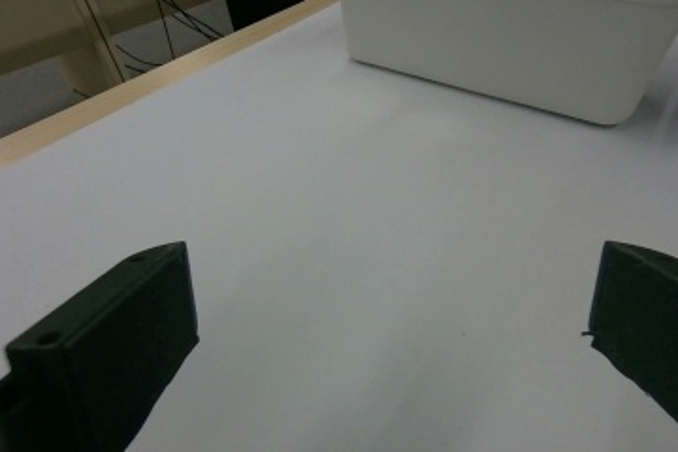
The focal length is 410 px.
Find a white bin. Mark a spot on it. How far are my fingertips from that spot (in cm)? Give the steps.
Where the fingertips would meet: pixel (394, 253), depth ≈ 11.4 cm
White bin: pixel (560, 55), depth ≈ 29.8 cm
Forward = object depth - fingertip depth = 29.8 - 11.4 = 18.4 cm
Right of the fingertips ≈ 13.7 cm
Down from the fingertips ≈ -13.3 cm
Total distance = √(forward² + right² + down²) = √(18.4² + 13.7² + (-13.3)²) = 26.5 cm
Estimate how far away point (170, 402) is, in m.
0.18
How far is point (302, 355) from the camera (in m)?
0.20
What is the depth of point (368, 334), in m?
0.20
